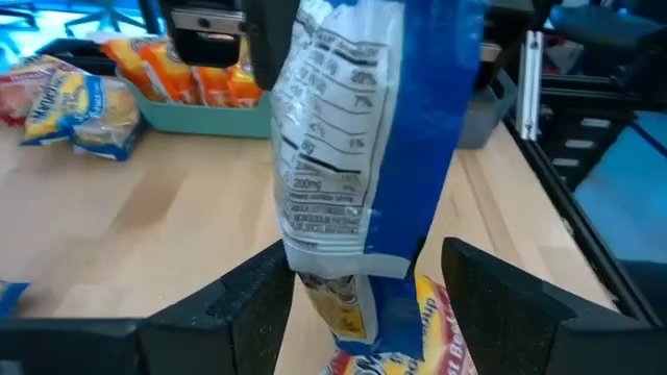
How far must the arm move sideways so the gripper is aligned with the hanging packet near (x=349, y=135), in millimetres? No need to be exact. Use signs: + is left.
7

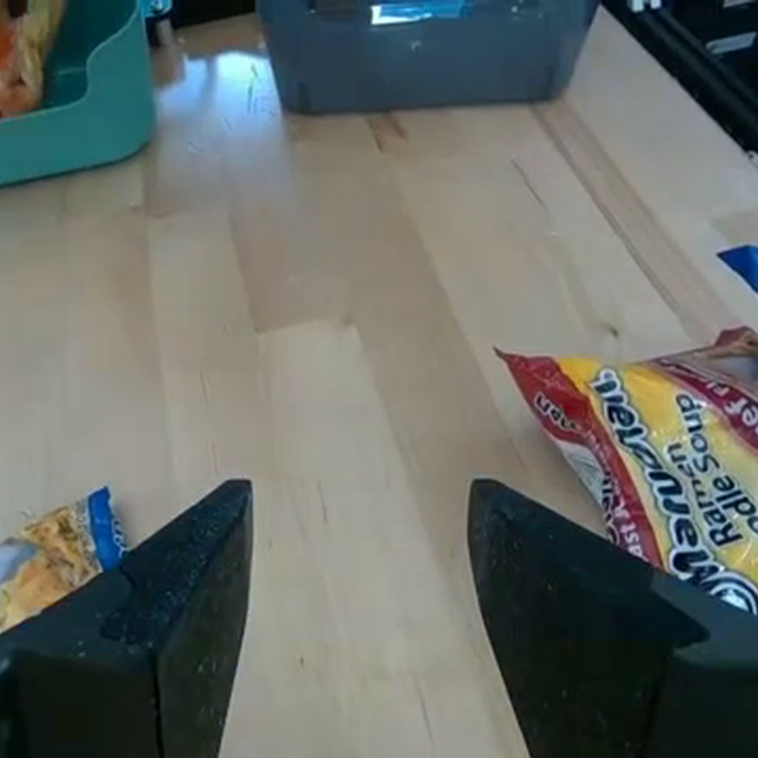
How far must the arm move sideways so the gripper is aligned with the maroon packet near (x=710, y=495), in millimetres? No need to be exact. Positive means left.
-124

